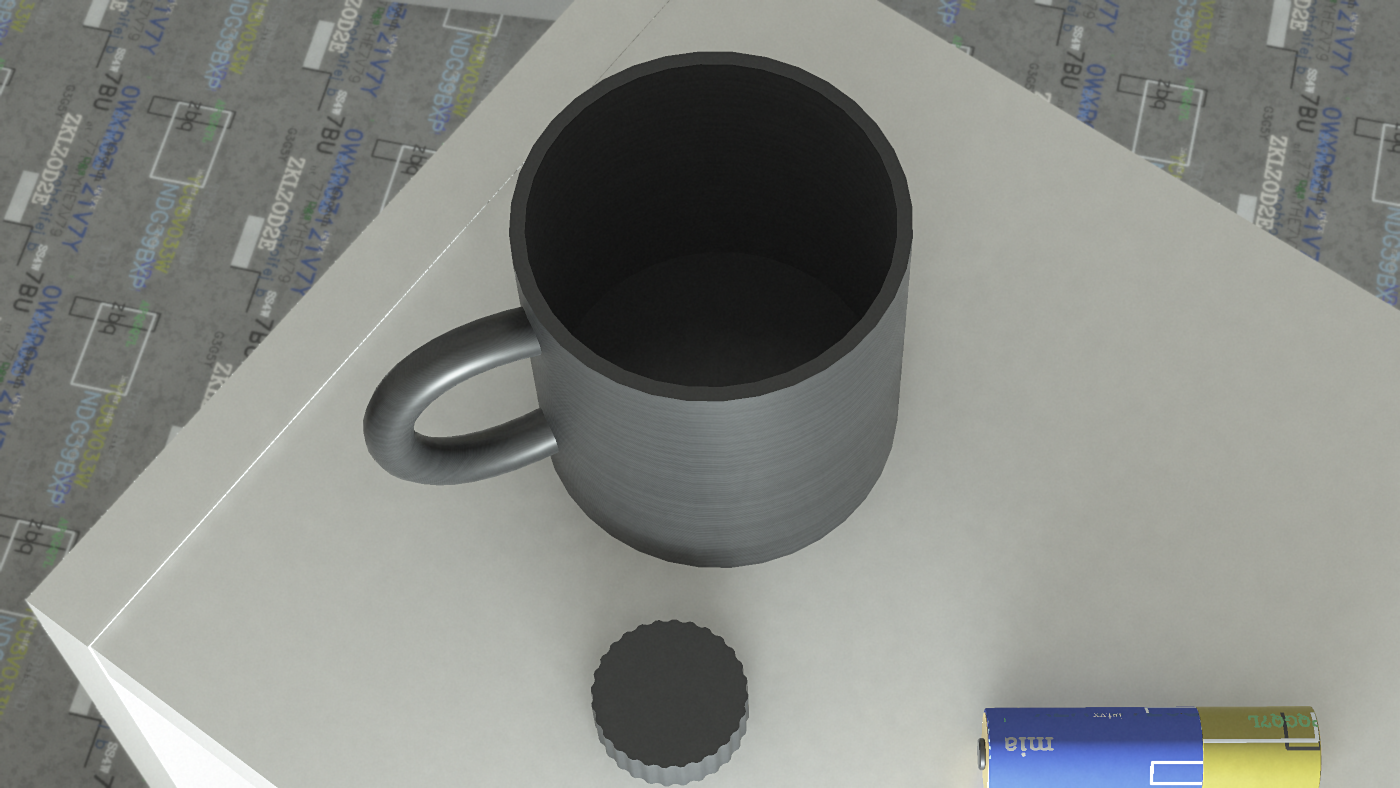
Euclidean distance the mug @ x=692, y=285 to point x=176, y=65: 179.1 cm
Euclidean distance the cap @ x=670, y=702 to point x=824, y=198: 10.9 cm
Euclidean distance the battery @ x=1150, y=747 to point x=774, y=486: 8.9 cm
